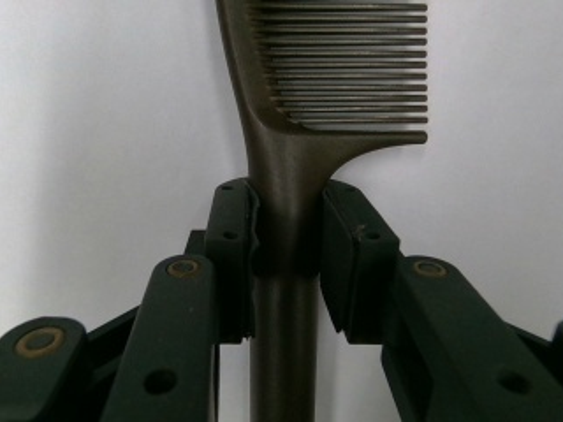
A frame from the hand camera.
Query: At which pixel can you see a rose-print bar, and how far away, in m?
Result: not in frame
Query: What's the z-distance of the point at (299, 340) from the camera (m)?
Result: around 0.098 m
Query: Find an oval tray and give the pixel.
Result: no oval tray in view
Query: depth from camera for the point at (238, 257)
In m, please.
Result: around 0.076 m
